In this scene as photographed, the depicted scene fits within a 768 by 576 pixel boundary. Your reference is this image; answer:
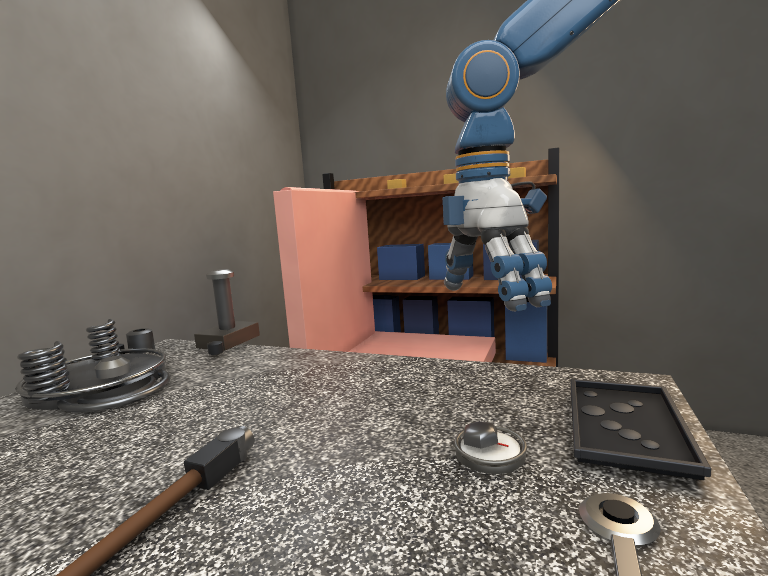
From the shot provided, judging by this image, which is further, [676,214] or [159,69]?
[676,214]

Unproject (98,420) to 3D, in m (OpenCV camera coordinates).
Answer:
(-0.495, 0.230, 0.738)

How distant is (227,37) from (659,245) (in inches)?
86.77

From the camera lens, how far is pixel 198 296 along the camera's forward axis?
1.824 meters

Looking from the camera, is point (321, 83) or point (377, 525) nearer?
point (377, 525)

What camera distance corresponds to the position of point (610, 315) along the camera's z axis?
6.779ft

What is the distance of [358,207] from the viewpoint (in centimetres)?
153.2

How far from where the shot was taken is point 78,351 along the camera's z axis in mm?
1371

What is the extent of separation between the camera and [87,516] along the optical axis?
49.0 centimetres

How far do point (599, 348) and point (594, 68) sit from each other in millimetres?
1307

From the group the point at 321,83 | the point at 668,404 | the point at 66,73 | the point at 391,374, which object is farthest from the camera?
the point at 321,83

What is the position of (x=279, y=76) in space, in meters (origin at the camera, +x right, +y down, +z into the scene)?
(-0.574, -1.162, 2.336)

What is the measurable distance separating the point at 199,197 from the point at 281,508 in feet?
5.360

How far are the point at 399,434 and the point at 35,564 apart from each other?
42.6 cm

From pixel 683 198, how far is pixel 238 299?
6.809ft

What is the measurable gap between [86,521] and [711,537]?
0.652m

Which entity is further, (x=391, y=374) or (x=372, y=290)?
(x=372, y=290)

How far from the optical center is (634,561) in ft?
1.220

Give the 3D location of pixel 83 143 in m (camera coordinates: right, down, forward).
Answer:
(-0.976, -0.469, 1.381)

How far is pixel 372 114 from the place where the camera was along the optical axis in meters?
2.331

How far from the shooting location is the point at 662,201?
1.900 metres

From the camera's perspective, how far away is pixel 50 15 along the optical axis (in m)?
1.290

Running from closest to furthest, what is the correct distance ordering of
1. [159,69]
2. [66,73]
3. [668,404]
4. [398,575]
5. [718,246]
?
[398,575]
[668,404]
[66,73]
[159,69]
[718,246]
